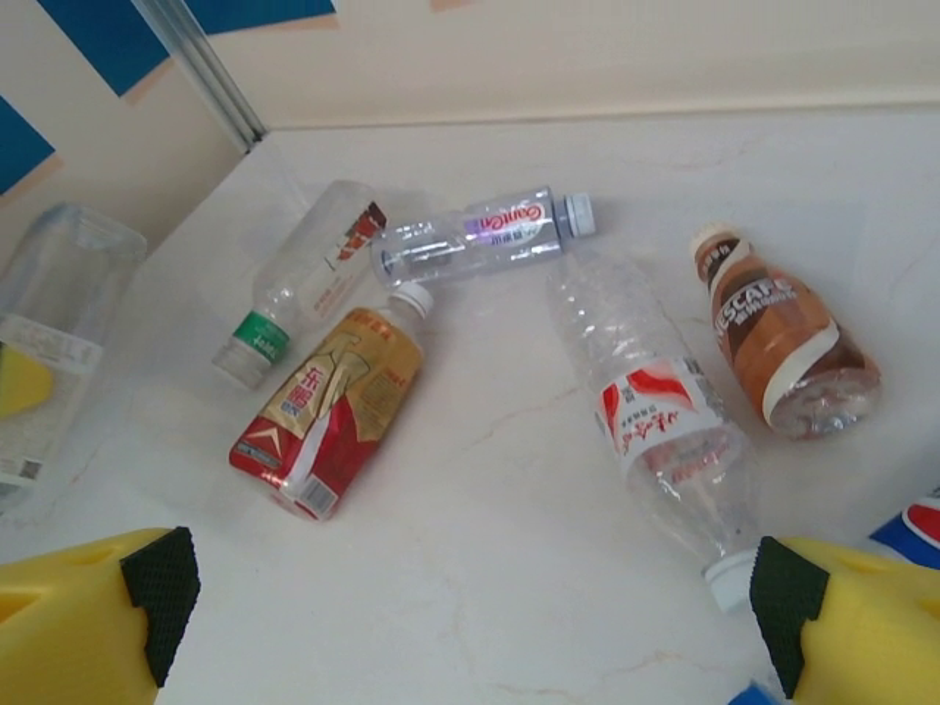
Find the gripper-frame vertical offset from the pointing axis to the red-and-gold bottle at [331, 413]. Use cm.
down: 13.1 centimetres

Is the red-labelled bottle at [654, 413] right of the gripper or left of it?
right

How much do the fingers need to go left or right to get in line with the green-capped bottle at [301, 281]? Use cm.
left: 14.2 centimetres

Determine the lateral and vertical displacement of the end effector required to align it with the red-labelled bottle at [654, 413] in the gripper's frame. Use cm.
right: 9.0 centimetres; down: 8.3 centimetres

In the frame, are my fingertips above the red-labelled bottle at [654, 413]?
no

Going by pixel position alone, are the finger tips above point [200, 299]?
no

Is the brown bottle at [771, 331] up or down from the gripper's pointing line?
down

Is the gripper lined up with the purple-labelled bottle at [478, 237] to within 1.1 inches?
no

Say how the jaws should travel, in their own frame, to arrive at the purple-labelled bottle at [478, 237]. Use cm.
right: 0.3 centimetres; down: 4.9 centimetres; forward: 37.1 centimetres

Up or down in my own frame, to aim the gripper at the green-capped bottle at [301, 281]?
down

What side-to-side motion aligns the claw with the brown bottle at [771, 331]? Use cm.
right: 15.5 centimetres

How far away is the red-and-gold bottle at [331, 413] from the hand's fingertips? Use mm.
294 millimetres

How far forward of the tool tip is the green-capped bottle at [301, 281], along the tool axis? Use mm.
383 millimetres

